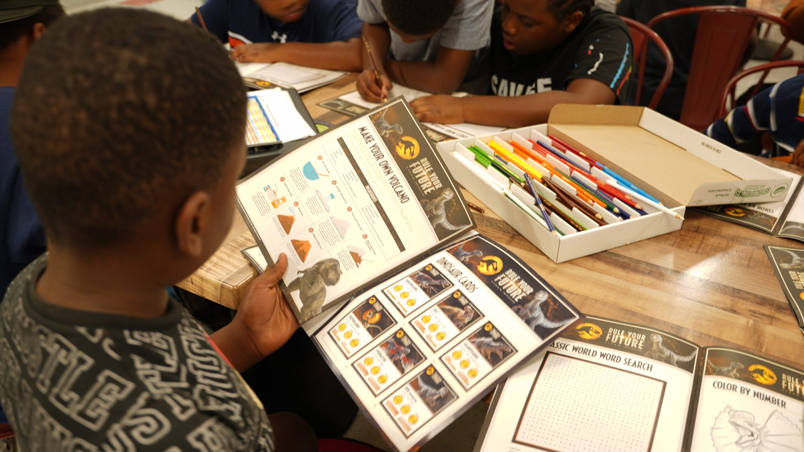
**Question:** From where this photo was taken, how far away is the printed worksheet at [441, 336] in inches? No need to be exact.
**Answer:** The depth of the printed worksheet at [441, 336] is 28 inches.

**Question:** Which is farther from the spot the photo was taken from, the colored pencil set or the spot at [193, 145]?
**Answer:** When the colored pencil set and the spot at [193, 145] are compared by camera distance, the farther is the colored pencil set.

**Question:** Determine whether the cardboard box lid is located at a distance greater than 90 inches from the camera.
**Answer:** nope

